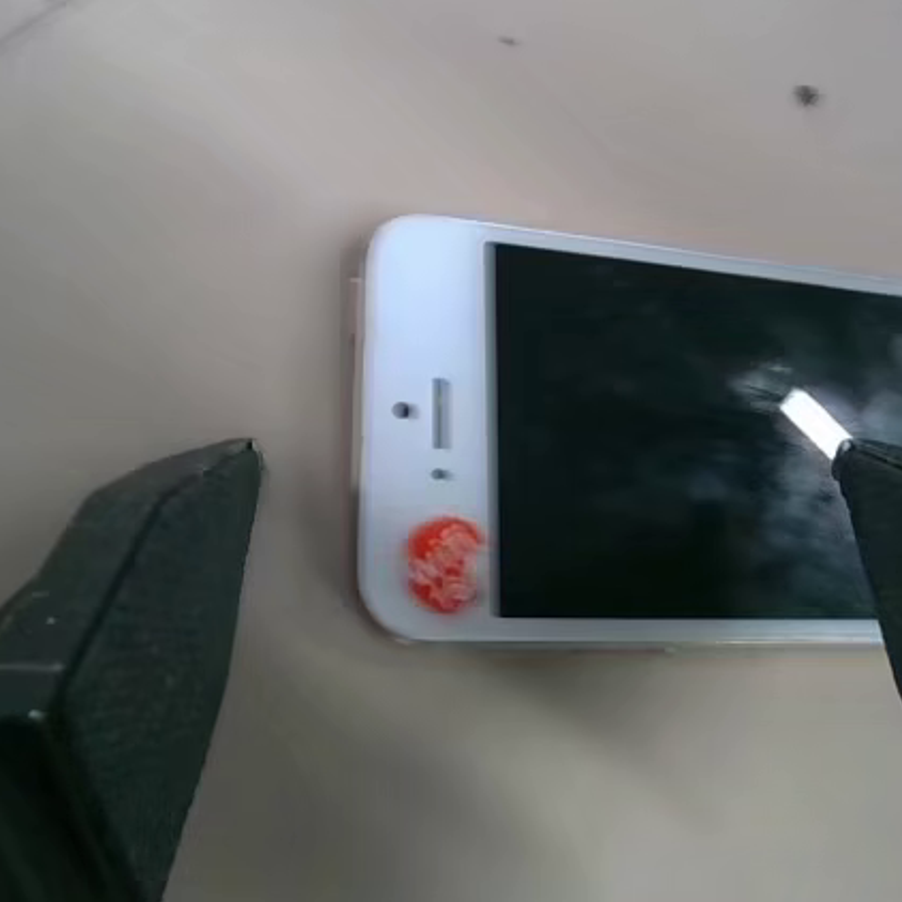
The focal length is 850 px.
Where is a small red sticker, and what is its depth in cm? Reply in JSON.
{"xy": [445, 548], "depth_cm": 10.3}
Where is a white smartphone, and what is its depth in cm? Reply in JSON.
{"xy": [588, 473], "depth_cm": 11.2}
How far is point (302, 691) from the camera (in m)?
0.098
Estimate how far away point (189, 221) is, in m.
0.112
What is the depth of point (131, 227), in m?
0.110
